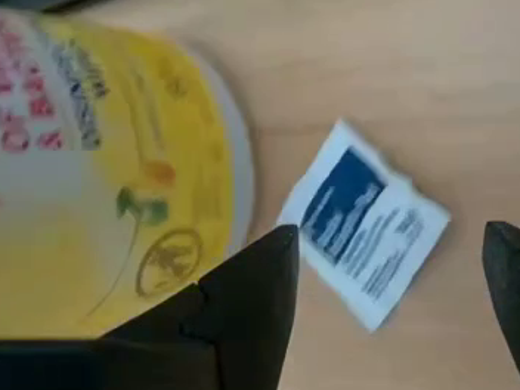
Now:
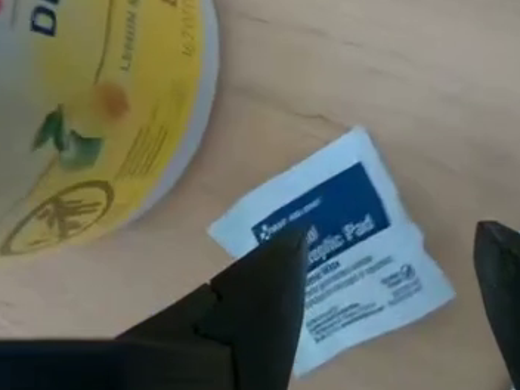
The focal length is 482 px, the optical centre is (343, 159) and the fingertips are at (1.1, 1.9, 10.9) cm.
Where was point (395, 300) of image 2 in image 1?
[411, 241]
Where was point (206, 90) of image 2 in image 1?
[239, 141]
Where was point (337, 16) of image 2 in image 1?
[301, 46]
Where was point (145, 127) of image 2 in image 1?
[198, 182]
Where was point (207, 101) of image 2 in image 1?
[244, 148]
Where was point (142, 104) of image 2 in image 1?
[186, 167]
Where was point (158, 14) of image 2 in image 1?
[173, 105]
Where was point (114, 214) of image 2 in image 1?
[211, 251]
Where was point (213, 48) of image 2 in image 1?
[232, 110]
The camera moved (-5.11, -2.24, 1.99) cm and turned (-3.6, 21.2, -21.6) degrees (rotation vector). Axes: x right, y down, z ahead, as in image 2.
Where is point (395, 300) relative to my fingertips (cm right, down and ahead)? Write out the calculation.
Match in image 1: (411, 241)
Lens distortion: small
Corrected for the turn = (411, 241) rotated by (3.6, -21.2, 21.6) degrees = (204, 198)
Disparity in x = 204 - 395 = -191 px
Pixels from centre = 204 - 343 = -139 px
Depth = (focal length × move right - pixels from centre × move ahead) / disparity = (482 × (-5.11) - (-139) × 1.99) / (-191) = (-2463.02 - (-276.61)) / (-191) = -2186.41 / (-191) = 11.4 cm
Right of the camera = (x - centre x) × depth / focal length = (395 - 343) × 11.4 / 482 = 1.2 cm
Down from the camera = (y - centre y) × depth / focal length = (300 - 159) × 11.4 / 482 = 3.3 cm
Offset = (right, down, depth) - fingertips = (1.2, 3.3, 11.4) - (1.1, 1.9, 10.9) = (0.1, 1.4, 0.5) cm
Between the fingers? maybe
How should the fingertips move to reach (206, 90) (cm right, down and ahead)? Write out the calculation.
Match in image 1: (239, 141)
Lens distortion: small
Corrected for the turn = (239, 141) rotated by (3.6, -21.2, 21.6) degrees = (53, 25)
Disparity in x = 53 - 206 = -153 px
Pixels from centre = 53 - 343 = -290 px
Depth = (focal length × move right - pixels from centre × move ahead) / disparity = (482 × (-5.11) - (-290) × 1.99) / (-153) = (-2463.02 - (-577.1)) / (-153) = -1885.92 / (-153) = 12.3 cm
Right of the camera = (x - centre x) × depth / focal length = (206 - 343) × 12.3 / 482 = -3.5 cm
Down from the camera = (y - centre y) × depth / focal length = (90 - 159) × 12.3 / 482 = -1.8 cm
Offset = (right, down, depth) - fingertips = (-3.5, -1.8, 12.3) - (1.1, 1.9, 10.9) = (-4.6, -3.7, 1.4) cm
Between the fingers? no
